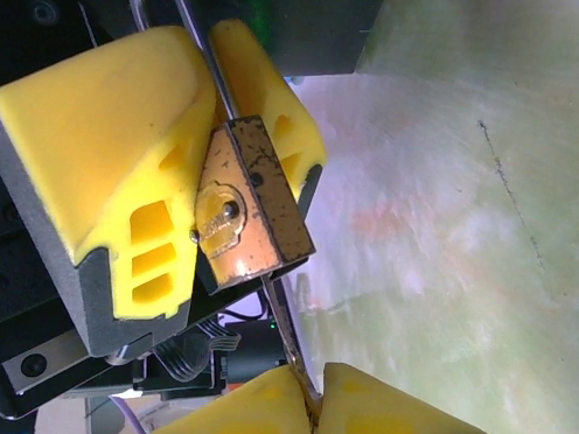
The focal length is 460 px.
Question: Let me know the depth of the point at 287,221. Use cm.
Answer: 7.5 cm.

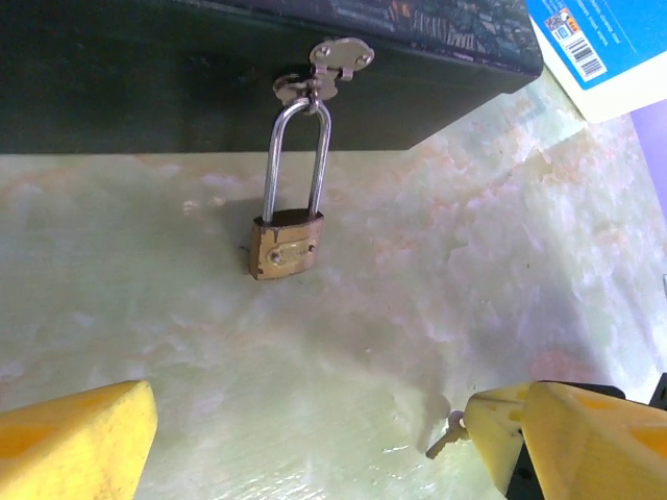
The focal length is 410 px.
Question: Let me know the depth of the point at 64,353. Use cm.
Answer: 13.0 cm.

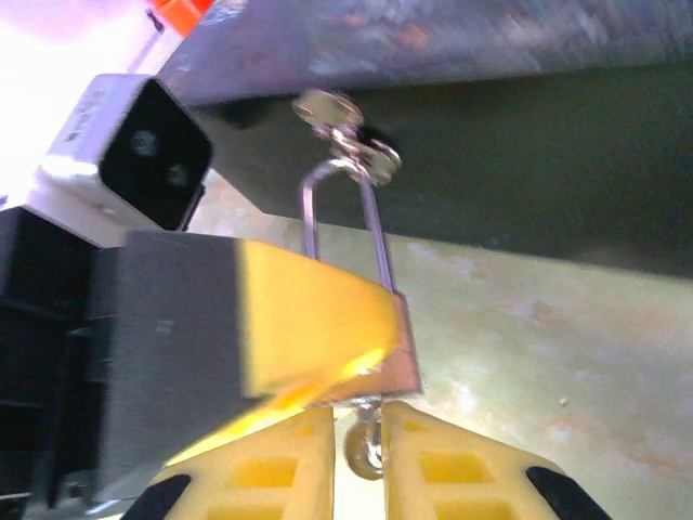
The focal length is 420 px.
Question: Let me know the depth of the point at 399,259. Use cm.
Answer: 19.8 cm.

